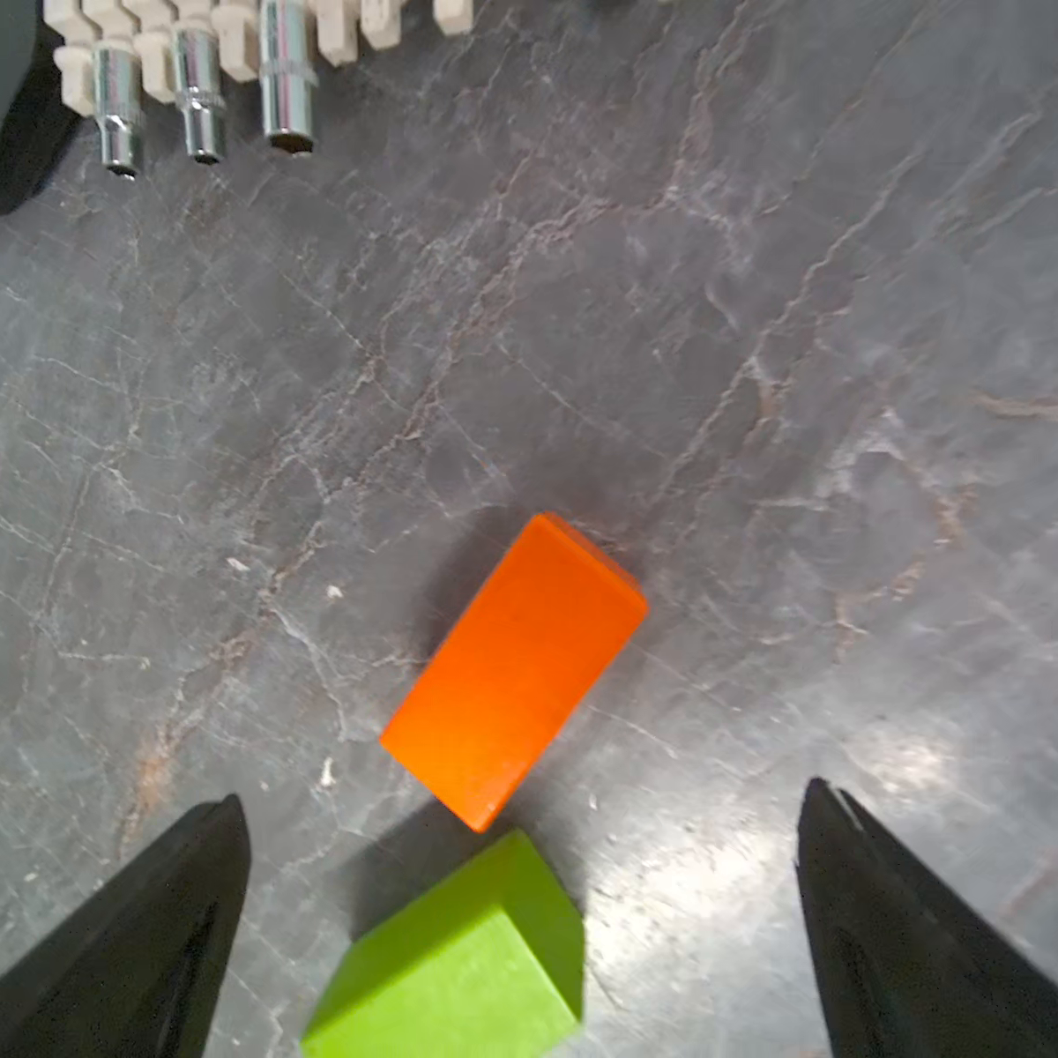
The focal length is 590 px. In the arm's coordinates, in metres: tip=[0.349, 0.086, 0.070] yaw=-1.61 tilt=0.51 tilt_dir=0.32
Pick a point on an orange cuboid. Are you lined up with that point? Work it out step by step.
Orange cuboid: pixel (513, 670)
Where the gripper would land: (570, 724)
Gap right in the image ≈ -0.010 m
Gap up in the image ≈ 0.021 m
Image right, in the arm's axes = (cos(yaw), sin(yaw)) = (cos(-1.61), sin(-1.61)) = (-0.039, -0.999)
Image up, in the arm's axes = (-sin(yaw), cos(yaw)) = (0.999, -0.039)
Move = gap right × image right + gap up × image up = -0.010 × (-0.039, -0.999) + 0.021 × (0.999, -0.039) = (0.021, 0.009) m
New position = tip + move = (0.349, 0.086) + (0.021, 0.009) = (0.370, 0.095) m
Length of the move = √(0.021² + 0.009²) = 0.023 m
Lined up (within 0.02 m)? 0.023 ≥ 0.02, so no
